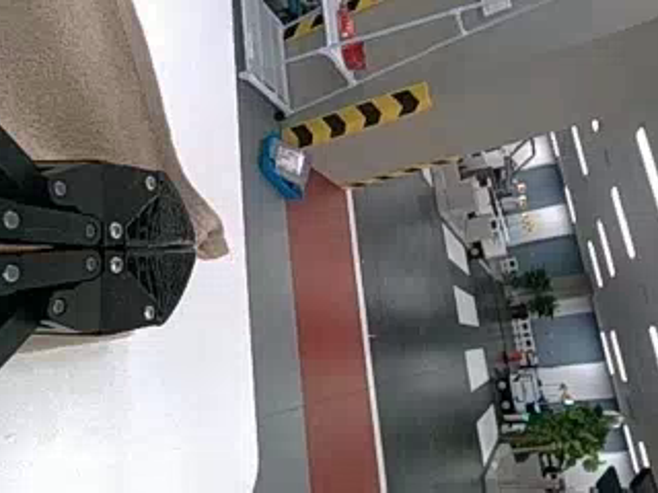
- the surface at 439,21 observed depth: 2.09m
- the surface at 188,157 distance from the surface at 439,21: 2.04m
- further back: the surface at 430,161 or the surface at 214,337: the surface at 430,161
- distance the surface at 550,389 to the surface at 449,385: 9.89m
- the surface at 564,430/the surface at 449,385 closer to camera: the surface at 449,385
- camera distance the surface at 550,389 minus the surface at 188,157: 12.40m
